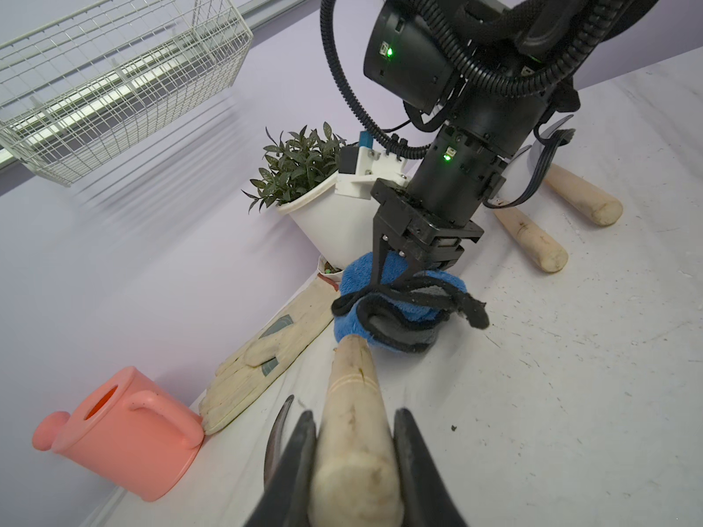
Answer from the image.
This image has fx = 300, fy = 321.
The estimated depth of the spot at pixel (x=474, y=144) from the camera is 20 cm.
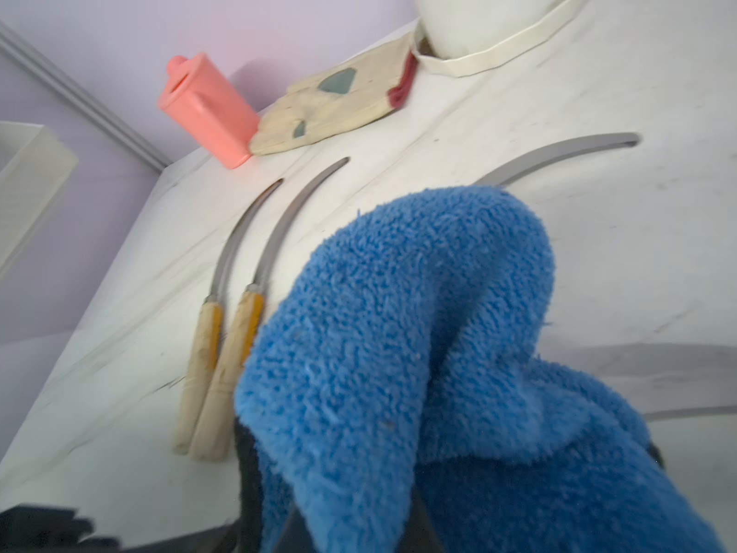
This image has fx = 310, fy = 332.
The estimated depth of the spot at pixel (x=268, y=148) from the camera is 42 cm.
